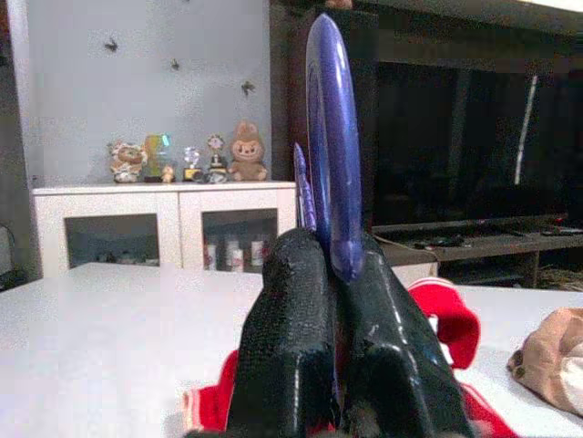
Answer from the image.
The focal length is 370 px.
From the viewpoint of this photo, the spot at (x=115, y=410) is 13.9 in away.
Out of the spot at (x=404, y=295) and the spot at (x=69, y=348), closest to the camera is the spot at (x=404, y=295).
Measured point to point, the spot at (x=339, y=229) and the spot at (x=190, y=231) are 42.8 in apart.
In the real scene, the spot at (x=69, y=348) and the spot at (x=404, y=295) are separated by 21.2 in, point to point.
The picture puts the spot at (x=162, y=195) at a depth of 41.9 in.
The nearer to the camera, of the spot at (x=190, y=231) and the spot at (x=339, y=229), is the spot at (x=339, y=229).
From the lens, the spot at (x=246, y=338) is about 2.5 in away.
